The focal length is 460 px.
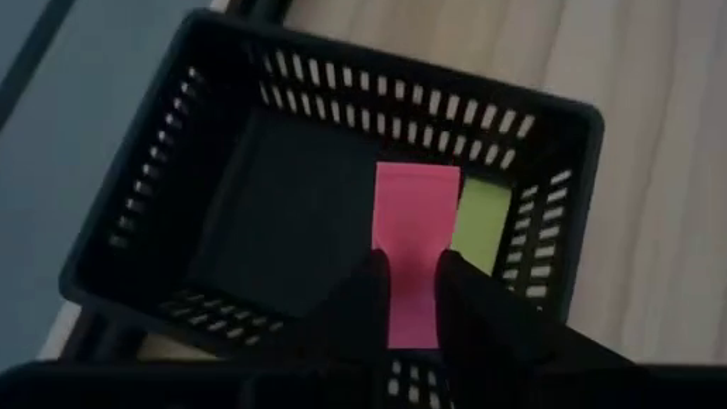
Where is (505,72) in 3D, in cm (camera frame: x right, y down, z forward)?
(6.5, -6.1, 20.8)

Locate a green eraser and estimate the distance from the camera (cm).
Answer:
(482, 222), 18.2 cm

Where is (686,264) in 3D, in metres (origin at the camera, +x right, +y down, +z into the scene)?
(0.132, 0.024, 0.181)

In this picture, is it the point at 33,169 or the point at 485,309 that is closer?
the point at 485,309

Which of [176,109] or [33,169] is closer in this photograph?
[176,109]

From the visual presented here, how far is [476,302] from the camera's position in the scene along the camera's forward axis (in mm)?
76

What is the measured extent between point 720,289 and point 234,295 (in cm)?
19.6

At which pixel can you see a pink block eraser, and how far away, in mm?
[413, 227], 99 mm

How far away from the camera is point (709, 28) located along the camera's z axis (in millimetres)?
206

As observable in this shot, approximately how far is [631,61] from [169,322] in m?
0.220

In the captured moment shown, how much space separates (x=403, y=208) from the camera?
0.099 meters

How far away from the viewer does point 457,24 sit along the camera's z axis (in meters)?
0.215

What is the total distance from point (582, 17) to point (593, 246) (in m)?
0.110

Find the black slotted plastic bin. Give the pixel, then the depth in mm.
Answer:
[148,186], 167 mm

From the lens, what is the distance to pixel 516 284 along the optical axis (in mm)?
161

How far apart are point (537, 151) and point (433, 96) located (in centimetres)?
4.5

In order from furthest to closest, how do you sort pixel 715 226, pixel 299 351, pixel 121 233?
pixel 715 226
pixel 121 233
pixel 299 351

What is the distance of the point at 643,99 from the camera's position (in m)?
0.200

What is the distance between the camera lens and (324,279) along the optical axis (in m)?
0.187

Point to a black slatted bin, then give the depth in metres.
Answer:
(331, 208), 0.194 metres

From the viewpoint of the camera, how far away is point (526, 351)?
6.1 cm
